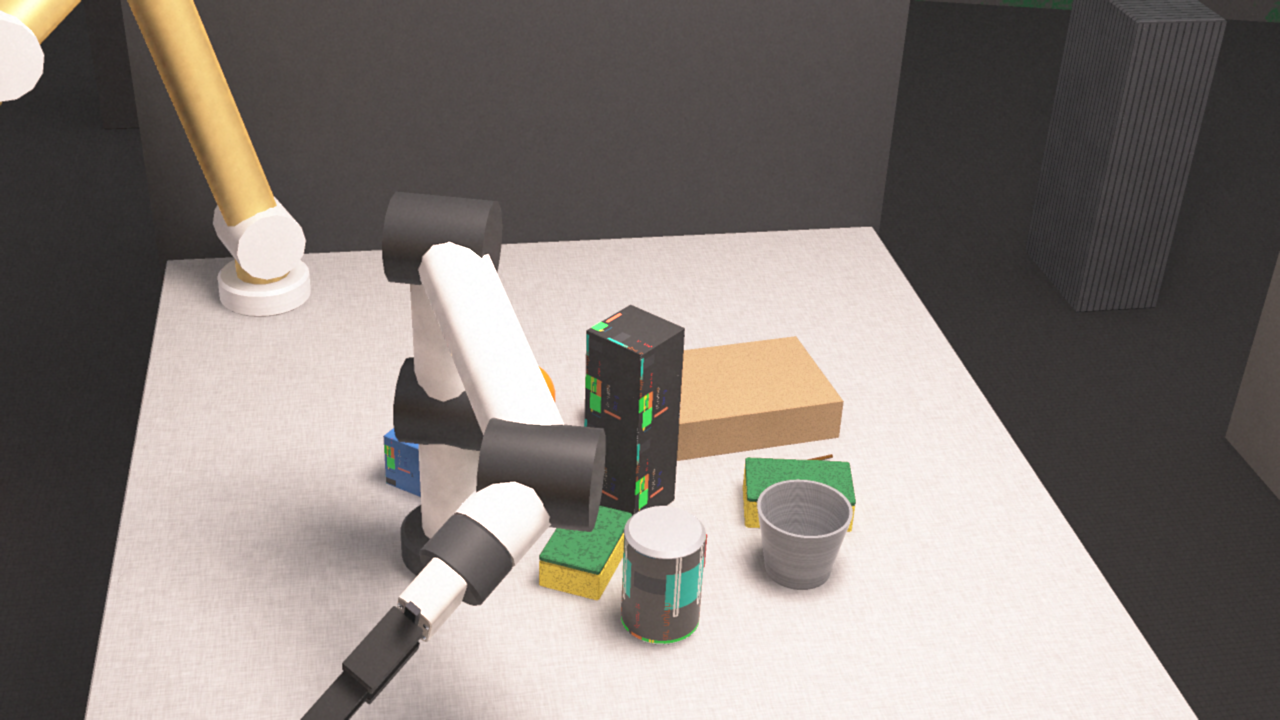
### Please compute the straight-line distance between the cup @ column 804, row 518 and the sponge @ column 584, row 556. (in m) Format: JSON
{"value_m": 0.23}

### Please compute the straight-line distance between the box @ column 635, row 405 and the can @ column 662, row 574. (in m) Format: JSON
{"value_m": 0.19}

### Please compute the straight-line distance between the point at column 157, row 301 and the point at column 573, row 510. (in m) Format: JSON
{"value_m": 2.17}

### Please compute the straight-line distance between the point at column 277, row 148 and the point at column 760, row 433. (in m) Format: JSON
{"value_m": 0.74}

